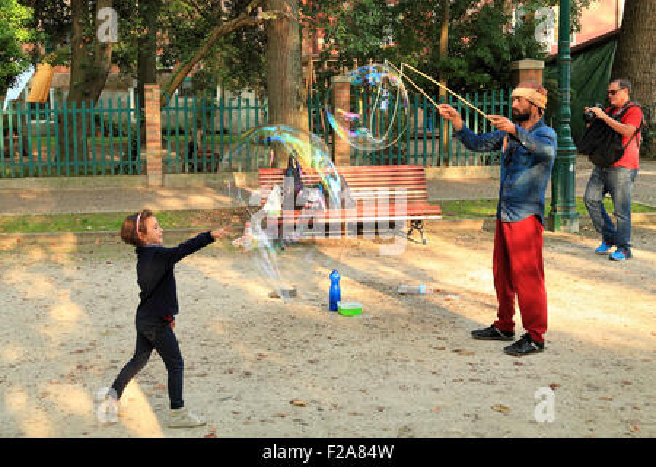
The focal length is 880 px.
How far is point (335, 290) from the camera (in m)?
8.258
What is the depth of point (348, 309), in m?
8.102
